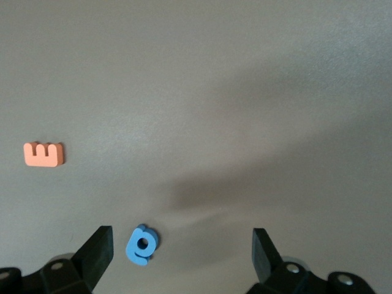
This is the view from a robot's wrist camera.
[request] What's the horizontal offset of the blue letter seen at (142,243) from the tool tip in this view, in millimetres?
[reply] left 40 mm
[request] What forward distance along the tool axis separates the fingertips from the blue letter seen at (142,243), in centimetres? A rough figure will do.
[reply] 5 cm
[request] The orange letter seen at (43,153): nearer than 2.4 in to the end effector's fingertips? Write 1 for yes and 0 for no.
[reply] 0
